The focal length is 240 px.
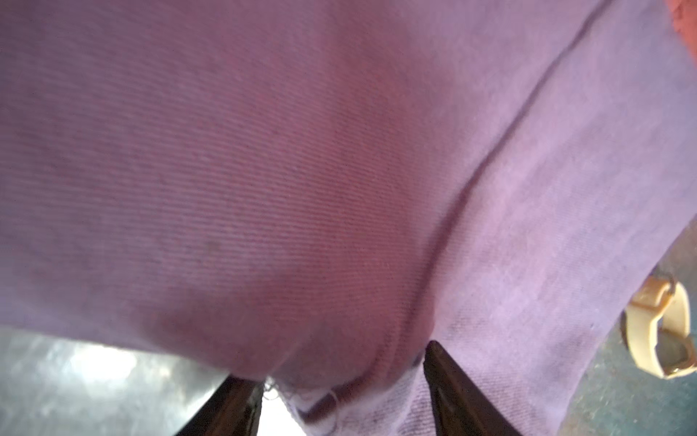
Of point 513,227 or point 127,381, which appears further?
point 513,227

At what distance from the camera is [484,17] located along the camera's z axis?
9.4 centimetres

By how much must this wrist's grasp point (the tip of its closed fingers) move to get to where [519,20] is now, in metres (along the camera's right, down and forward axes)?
(0.071, -0.124, 0.004)

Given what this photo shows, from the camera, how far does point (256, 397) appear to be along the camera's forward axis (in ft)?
0.27

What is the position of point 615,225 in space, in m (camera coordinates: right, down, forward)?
(0.163, 0.005, 0.148)

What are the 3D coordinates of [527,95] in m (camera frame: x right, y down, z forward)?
(0.078, -0.048, 0.104)

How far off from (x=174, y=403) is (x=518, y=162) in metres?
0.16

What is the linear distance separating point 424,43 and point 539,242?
106mm

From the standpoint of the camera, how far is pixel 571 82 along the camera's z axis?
11.2cm

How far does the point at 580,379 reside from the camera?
176 mm

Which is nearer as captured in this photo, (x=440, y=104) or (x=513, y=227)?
(x=440, y=104)

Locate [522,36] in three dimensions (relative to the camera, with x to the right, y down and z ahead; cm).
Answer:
(7.2, -6.9, 9.9)

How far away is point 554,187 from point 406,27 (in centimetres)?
10.1

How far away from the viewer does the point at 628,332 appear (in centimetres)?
18.8

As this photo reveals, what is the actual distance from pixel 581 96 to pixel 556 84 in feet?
0.06

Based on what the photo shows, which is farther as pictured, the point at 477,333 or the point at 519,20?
the point at 477,333

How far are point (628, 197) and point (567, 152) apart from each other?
6.9cm

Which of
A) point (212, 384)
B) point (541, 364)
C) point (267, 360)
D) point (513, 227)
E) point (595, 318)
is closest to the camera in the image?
point (267, 360)

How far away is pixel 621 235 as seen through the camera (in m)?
0.15

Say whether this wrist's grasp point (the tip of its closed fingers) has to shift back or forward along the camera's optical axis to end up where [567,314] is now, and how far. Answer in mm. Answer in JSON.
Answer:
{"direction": "forward", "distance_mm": 56}

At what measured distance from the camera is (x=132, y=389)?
0.08 m

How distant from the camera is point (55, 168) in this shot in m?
0.05

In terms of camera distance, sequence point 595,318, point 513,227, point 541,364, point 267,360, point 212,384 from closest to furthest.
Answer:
point 267,360, point 212,384, point 513,227, point 541,364, point 595,318

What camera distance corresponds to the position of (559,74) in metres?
0.11

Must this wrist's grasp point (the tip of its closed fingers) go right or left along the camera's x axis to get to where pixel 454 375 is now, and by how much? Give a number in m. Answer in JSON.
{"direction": "right", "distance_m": 0.034}

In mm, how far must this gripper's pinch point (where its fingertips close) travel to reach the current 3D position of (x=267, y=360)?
34

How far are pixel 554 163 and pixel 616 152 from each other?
0.05m
